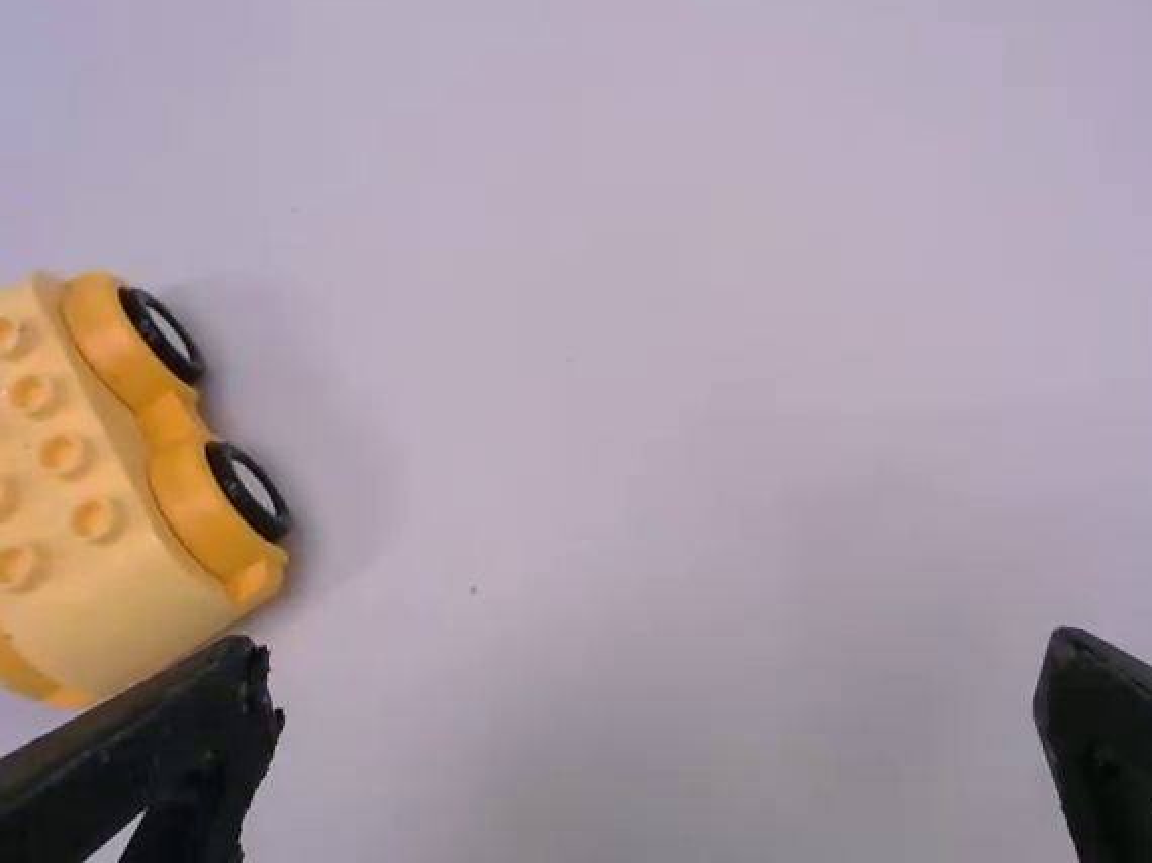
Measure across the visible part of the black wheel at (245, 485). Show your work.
True span ~ 2.6 cm
Edge pixels: (212, 443), (284, 533)
Span in the image = sqrt((284 - 212)**2 + (533 - 443)**2) = 115 px
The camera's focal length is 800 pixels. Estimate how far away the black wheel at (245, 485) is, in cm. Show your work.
Distance = focal length * true span / span in the image = 800 * 2.6 / 115 = 18.1 cm
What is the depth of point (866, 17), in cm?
25.3
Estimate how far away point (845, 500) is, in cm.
20.0
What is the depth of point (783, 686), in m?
0.186
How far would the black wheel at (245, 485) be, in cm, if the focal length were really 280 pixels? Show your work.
Distance = focal length * true span / span in the image = 280 * 2.6 / 115 = 6.3 cm
